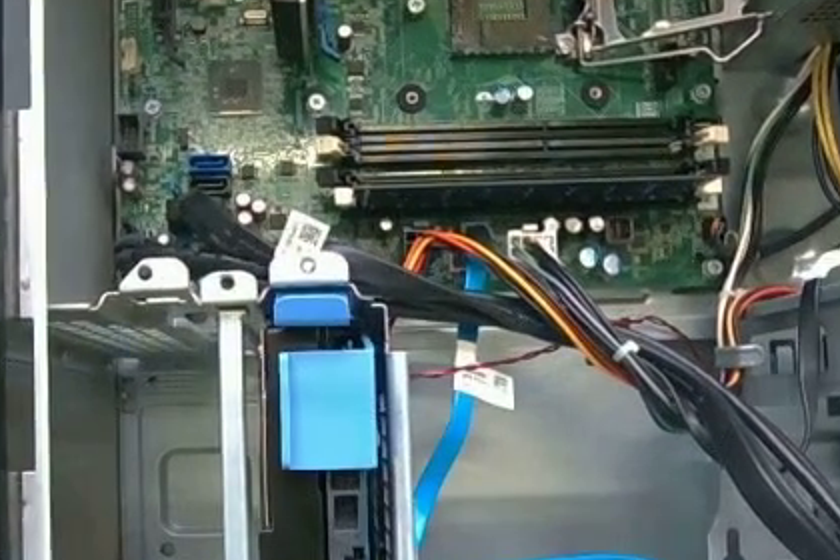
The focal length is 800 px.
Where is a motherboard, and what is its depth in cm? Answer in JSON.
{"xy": [351, 49], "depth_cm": 32.2}
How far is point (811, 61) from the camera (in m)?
0.313
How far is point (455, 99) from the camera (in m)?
0.321
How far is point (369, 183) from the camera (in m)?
0.305
